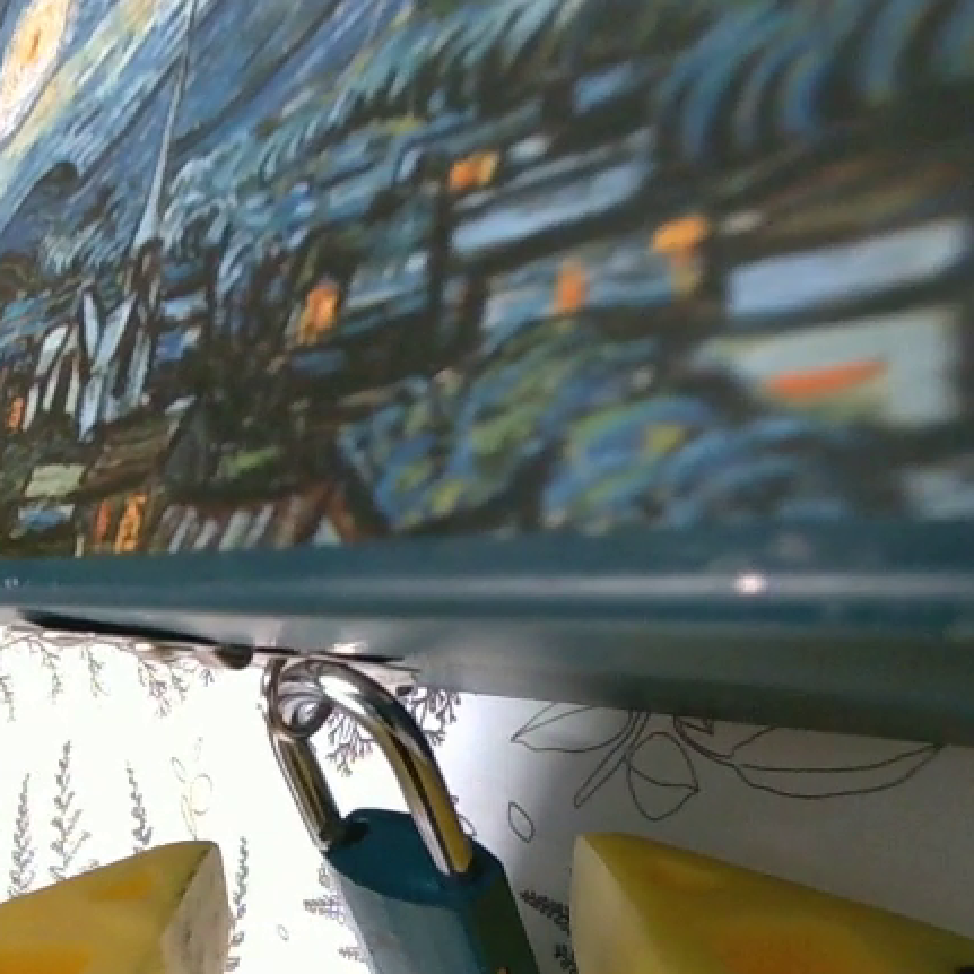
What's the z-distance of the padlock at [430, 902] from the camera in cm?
8.0 cm.
